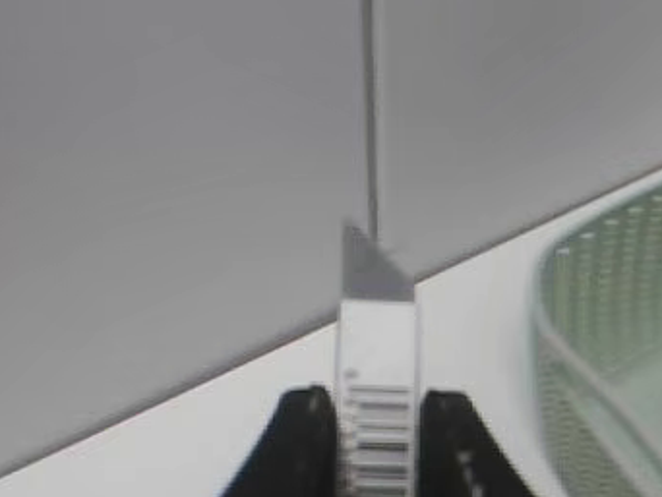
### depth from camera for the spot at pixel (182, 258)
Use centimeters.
about 33.6 cm

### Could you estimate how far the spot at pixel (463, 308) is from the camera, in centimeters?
about 40.5 cm

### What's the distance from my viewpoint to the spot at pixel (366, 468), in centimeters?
about 10.5 cm

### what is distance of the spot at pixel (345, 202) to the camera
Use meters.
about 0.359 m

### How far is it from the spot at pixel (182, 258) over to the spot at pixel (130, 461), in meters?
about 0.084 m

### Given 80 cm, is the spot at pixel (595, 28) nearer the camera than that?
yep

